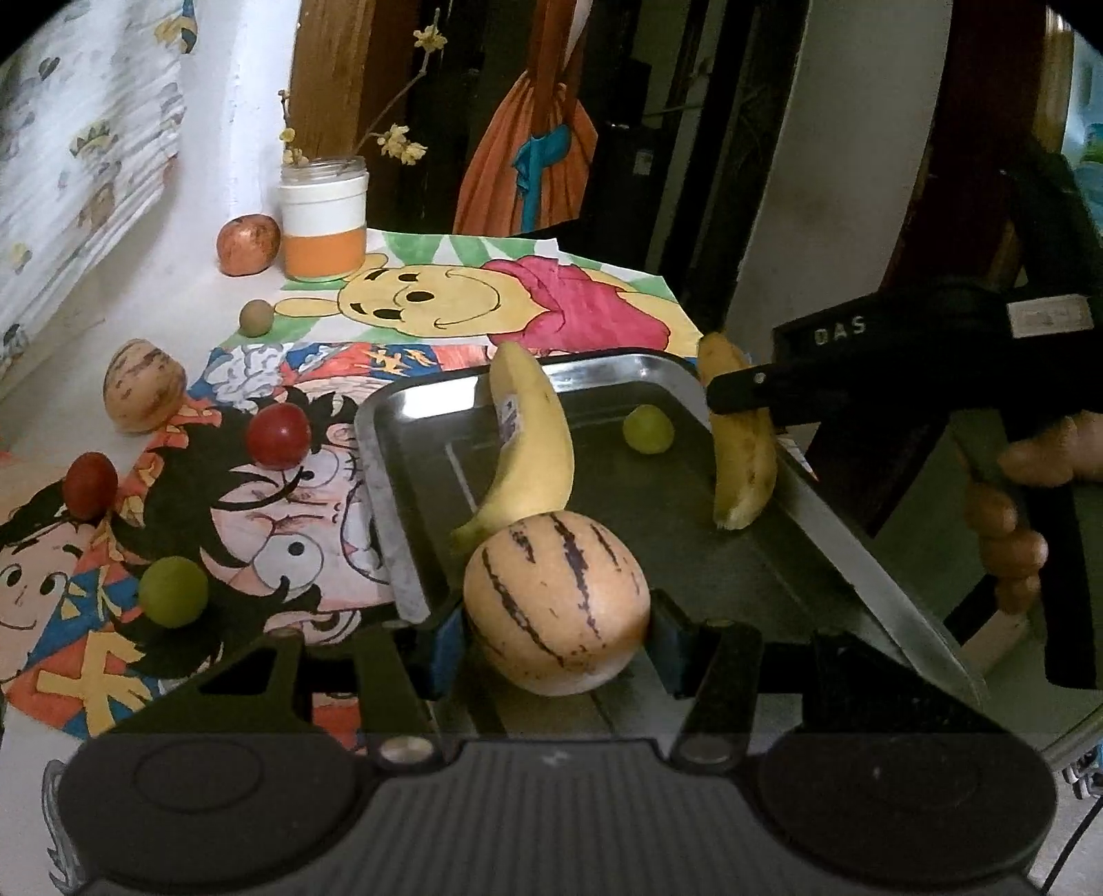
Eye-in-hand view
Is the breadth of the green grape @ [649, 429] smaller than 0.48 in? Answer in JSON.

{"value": false}

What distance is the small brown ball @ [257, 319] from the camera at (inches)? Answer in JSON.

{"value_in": 12}

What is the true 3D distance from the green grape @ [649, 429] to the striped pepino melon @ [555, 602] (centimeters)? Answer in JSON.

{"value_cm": 16}

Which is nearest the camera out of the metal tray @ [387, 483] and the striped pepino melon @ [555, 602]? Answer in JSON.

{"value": "striped pepino melon"}

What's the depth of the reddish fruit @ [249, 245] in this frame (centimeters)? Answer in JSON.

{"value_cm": 38}

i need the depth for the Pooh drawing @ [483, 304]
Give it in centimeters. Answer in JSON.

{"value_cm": 41}

